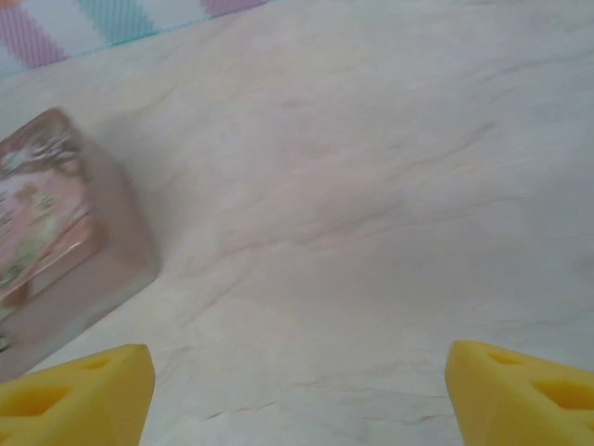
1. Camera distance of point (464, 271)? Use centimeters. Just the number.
24.5
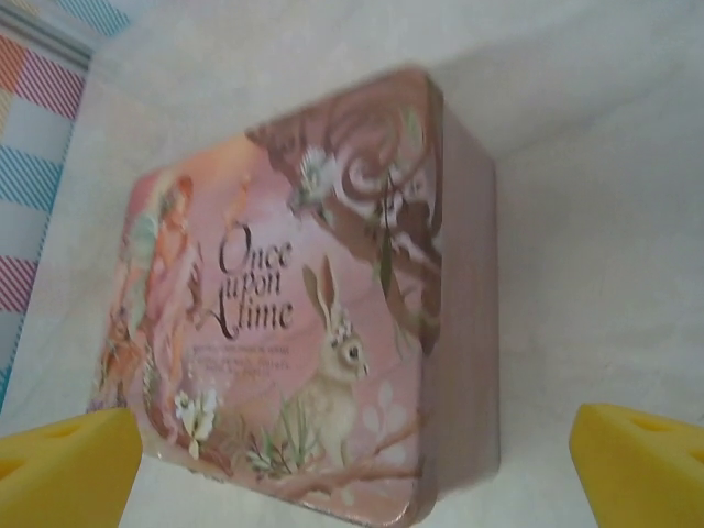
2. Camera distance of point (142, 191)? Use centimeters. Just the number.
30.2
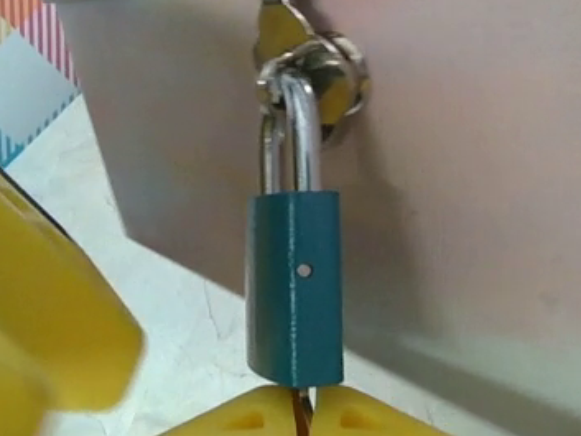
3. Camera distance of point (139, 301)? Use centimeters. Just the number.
34.3
